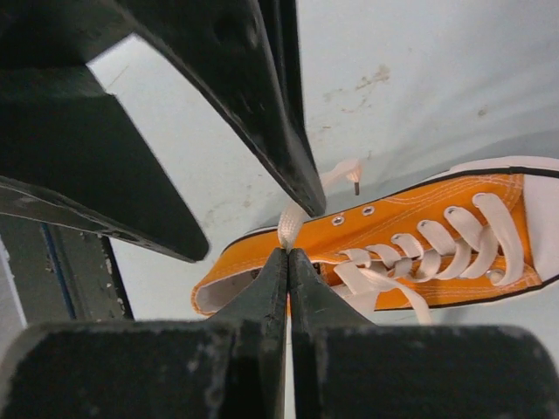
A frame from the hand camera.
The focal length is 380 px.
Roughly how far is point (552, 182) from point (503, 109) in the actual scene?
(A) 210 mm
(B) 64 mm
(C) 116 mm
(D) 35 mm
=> B
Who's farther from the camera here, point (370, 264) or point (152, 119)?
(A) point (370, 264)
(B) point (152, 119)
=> B
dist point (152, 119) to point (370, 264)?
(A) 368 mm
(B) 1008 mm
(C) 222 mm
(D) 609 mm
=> C
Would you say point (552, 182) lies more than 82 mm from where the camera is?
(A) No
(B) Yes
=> B
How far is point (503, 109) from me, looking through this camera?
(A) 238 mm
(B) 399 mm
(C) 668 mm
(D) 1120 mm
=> A
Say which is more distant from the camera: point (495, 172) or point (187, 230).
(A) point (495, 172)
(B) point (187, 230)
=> A
